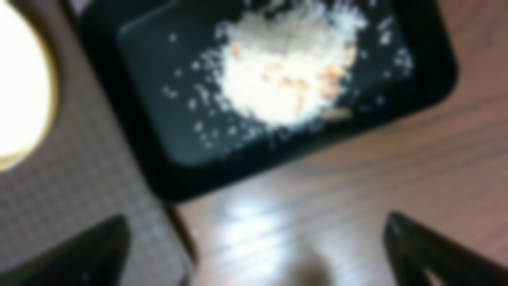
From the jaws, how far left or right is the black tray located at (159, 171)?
left 9.1 cm
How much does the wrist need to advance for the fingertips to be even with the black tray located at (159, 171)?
14.3 cm
